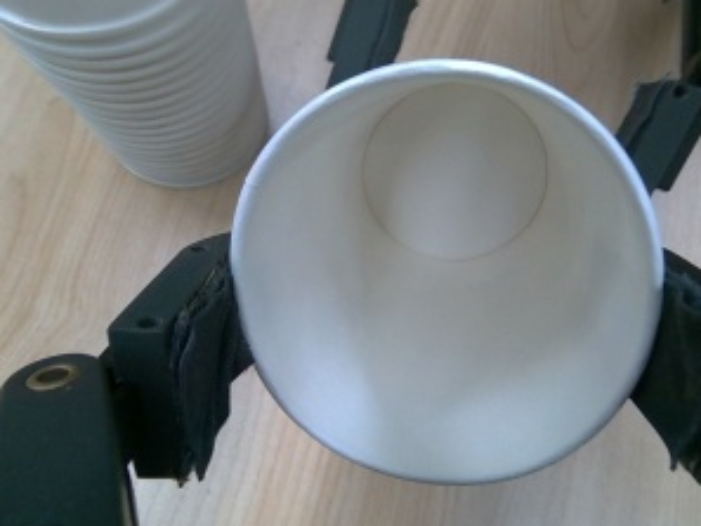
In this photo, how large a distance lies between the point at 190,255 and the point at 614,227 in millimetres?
74

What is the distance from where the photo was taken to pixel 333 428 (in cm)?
8.9

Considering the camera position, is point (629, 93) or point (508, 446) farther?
point (629, 93)

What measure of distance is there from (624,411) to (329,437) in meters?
0.173

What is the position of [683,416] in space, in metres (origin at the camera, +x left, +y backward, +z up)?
(-0.048, -0.072, -0.022)

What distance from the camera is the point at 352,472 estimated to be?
0.199 meters

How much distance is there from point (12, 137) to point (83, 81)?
106 millimetres

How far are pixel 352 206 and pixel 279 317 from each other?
5.7 cm

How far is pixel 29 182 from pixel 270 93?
0.365 ft

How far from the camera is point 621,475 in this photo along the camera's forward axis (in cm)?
20.2

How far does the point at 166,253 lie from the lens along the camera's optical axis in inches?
8.59

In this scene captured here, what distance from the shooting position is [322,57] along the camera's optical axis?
24.4 cm

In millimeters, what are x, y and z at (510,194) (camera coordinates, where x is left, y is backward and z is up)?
(-46, -145, 20)

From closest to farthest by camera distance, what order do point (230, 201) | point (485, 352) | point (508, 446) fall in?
point (508, 446)
point (485, 352)
point (230, 201)

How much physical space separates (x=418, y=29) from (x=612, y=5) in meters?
0.104

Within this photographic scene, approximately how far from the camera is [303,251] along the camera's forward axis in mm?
107

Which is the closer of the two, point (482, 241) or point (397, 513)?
point (482, 241)

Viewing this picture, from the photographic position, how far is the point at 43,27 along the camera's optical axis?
130 millimetres

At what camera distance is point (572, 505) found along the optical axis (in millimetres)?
199

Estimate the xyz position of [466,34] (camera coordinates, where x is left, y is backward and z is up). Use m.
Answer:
(-0.057, -0.250, 0.113)

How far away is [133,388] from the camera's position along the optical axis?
0.236ft

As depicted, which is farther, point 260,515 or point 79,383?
point 260,515

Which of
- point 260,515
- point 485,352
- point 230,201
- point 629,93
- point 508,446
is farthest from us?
point 629,93
